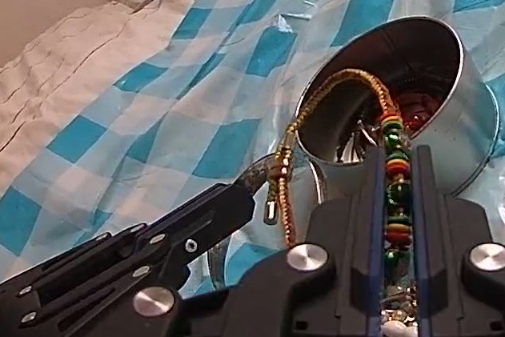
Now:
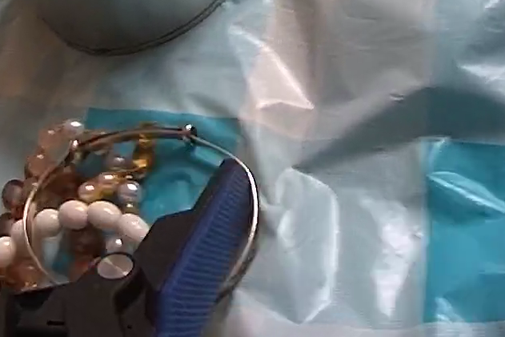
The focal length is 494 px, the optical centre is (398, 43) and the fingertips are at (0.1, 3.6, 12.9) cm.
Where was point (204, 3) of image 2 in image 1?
[470, 172]
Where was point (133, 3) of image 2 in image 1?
[419, 180]
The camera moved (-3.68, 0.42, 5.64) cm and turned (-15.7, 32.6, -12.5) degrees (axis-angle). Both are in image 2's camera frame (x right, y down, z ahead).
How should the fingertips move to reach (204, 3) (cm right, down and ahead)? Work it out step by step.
Same point in image 1: (470, 172)
Lens distortion: too large to triangulate
Depth by eye ≈ 16.3 cm
Right of the camera ≈ -6.8 cm
Down from the camera ≈ -1.4 cm
From the fingertips = (right, down, depth) - fingertips = (-6.8, -1.4, 16.3) - (0.1, 3.6, 12.9) = (-6.9, -5.0, 3.4) cm
Would closing now pinch that exact spot? no
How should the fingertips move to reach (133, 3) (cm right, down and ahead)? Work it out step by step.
Same point in image 1: (419, 180)
Lens distortion: too large to triangulate
Depth by eye ≈ 14.2 cm
Right of the camera ≈ -8.5 cm
Down from the camera ≈ -1.3 cm
From the fingertips = (right, down, depth) - fingertips = (-8.5, -1.3, 14.2) - (0.1, 3.6, 12.9) = (-8.6, -4.9, 1.3) cm
Would closing now pinch that exact spot? no
